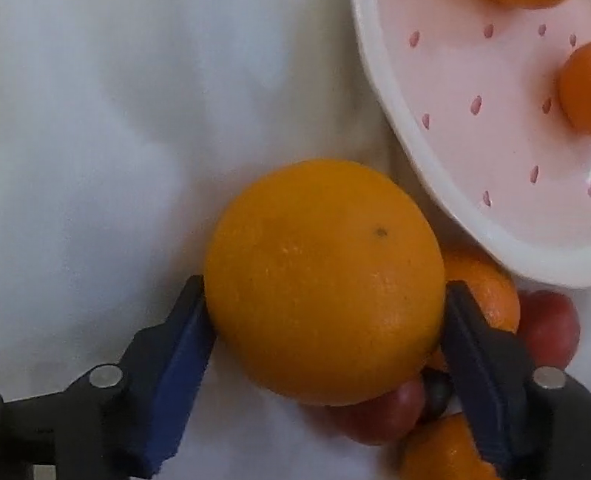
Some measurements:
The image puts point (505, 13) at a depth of 6.5 inches.
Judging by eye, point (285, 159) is 5.1 inches from the camera.
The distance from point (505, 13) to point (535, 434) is 6.8 inches.
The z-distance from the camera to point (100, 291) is 4.3 inches.
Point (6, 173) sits 3.8 inches from the camera.
